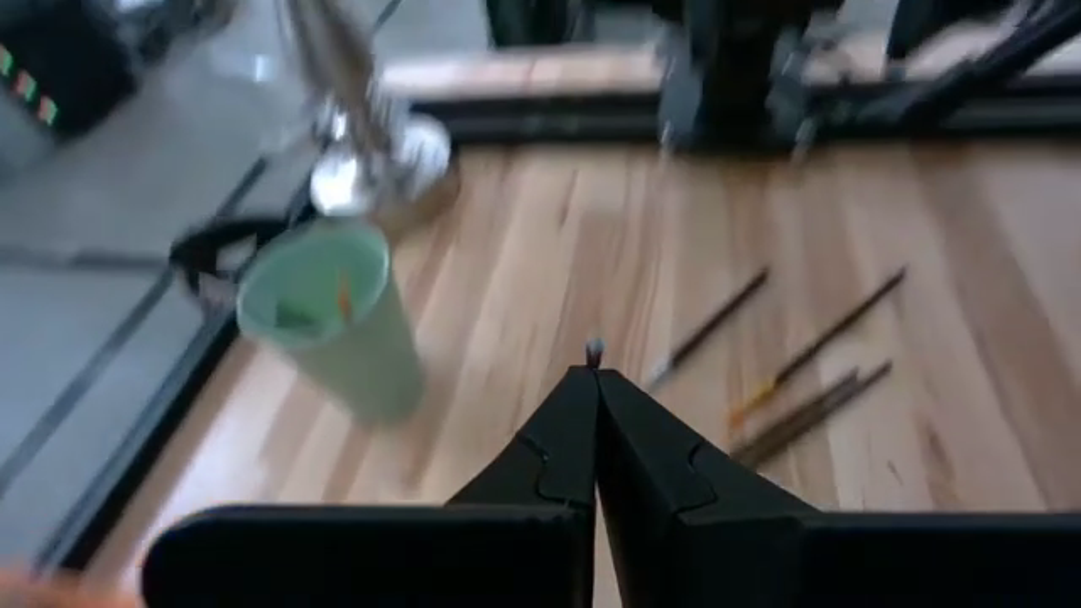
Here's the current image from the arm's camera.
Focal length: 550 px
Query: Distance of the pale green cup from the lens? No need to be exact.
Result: 11 in
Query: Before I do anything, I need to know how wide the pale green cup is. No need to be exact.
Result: 3 in
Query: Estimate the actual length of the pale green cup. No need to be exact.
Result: 4 in
